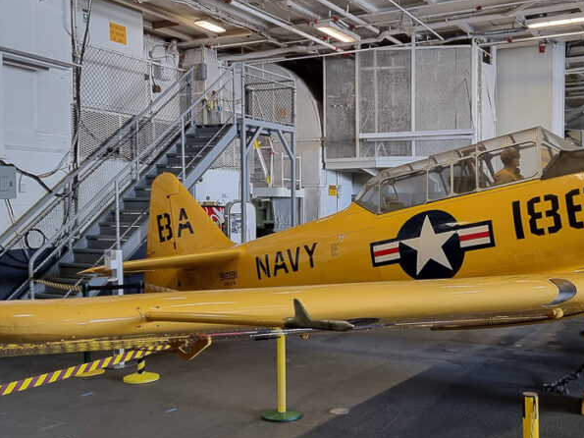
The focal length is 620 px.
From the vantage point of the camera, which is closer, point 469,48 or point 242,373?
point 242,373

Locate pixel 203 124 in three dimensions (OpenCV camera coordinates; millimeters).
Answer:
(-1778, -1934, 13116)

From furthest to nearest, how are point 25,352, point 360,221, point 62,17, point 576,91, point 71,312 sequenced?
1. point 576,91
2. point 62,17
3. point 360,221
4. point 25,352
5. point 71,312

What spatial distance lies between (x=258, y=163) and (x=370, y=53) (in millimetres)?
4235

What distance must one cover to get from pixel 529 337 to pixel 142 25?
9.55 meters

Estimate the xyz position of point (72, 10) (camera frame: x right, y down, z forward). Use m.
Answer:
(-3.35, -3.20, 10.16)

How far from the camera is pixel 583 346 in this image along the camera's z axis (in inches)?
280

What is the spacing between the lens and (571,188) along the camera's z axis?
472 centimetres

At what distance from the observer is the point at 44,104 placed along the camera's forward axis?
972cm

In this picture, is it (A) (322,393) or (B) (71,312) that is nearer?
(B) (71,312)

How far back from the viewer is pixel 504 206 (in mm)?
4963

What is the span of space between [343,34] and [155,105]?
13.4 ft

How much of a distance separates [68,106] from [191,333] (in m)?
8.02

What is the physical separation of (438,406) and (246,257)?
2.74 meters

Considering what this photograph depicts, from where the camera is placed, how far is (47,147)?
969 centimetres

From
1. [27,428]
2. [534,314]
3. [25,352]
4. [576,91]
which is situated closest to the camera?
[25,352]

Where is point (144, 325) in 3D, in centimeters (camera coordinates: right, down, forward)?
(-63, 47, 275)

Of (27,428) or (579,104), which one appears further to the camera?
(579,104)

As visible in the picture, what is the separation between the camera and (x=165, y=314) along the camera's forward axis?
275 centimetres

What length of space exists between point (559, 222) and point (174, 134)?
8.40 metres

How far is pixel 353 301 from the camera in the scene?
3228 millimetres

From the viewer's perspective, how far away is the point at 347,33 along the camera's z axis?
1146 centimetres

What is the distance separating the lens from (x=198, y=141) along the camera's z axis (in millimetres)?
11361
